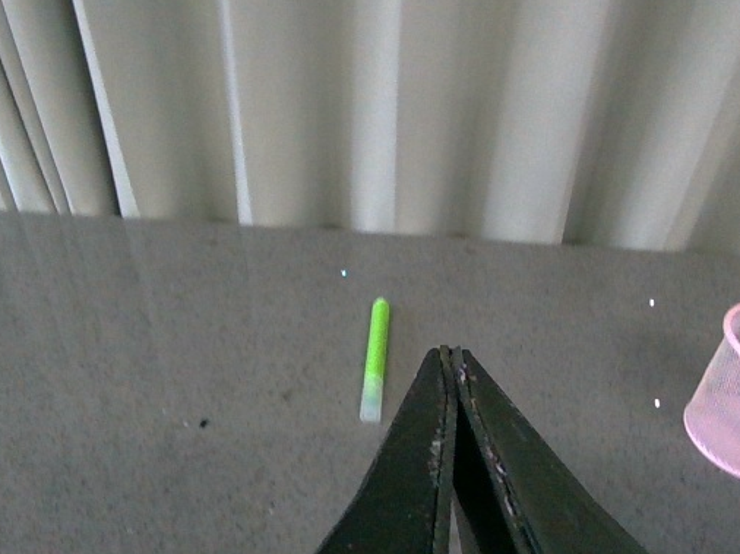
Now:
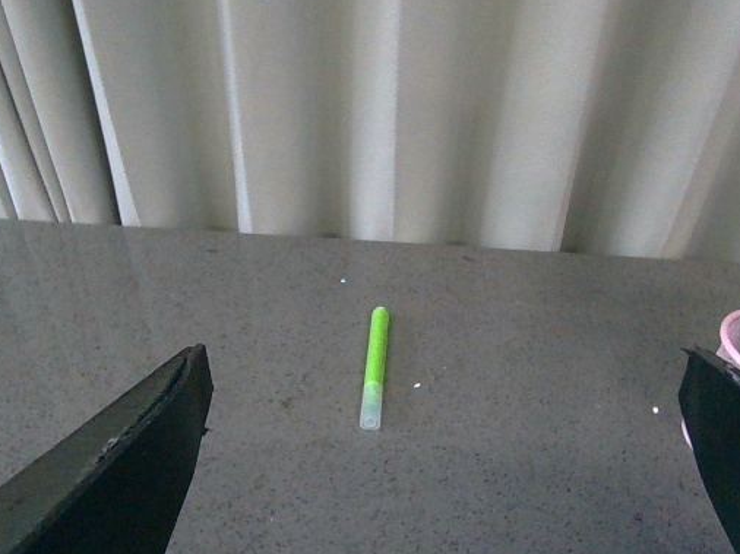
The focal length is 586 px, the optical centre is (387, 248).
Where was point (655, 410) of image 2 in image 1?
[657, 403]
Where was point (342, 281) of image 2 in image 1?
[343, 273]
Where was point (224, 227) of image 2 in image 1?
[224, 218]
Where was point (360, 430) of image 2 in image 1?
[360, 422]
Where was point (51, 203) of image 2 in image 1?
[51, 195]
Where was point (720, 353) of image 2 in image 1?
[722, 346]
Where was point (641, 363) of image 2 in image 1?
[643, 356]
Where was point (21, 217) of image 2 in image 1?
[20, 208]
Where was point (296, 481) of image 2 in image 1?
[296, 474]
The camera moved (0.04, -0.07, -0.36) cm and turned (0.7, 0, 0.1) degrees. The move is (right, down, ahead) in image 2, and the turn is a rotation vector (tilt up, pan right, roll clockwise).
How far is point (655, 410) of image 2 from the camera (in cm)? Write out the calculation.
Same point in image 1: (657, 403)
Lens distortion: small
Without the rotation = (657, 403) rotated by (-0.7, 0, -0.1) degrees = (658, 410)
Parallax in x = 658 - 655 = 3 px, too small to triangulate
Estimated depth ≈ 46.5 cm
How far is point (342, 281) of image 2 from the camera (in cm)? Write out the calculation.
Same point in image 1: (343, 273)
Lens distortion: small
Without the rotation = (343, 273) rotated by (-0.7, 0, -0.1) degrees = (343, 280)
Parallax in x = 343 - 342 = 1 px, too small to triangulate
Estimated depth ≈ 60.0 cm
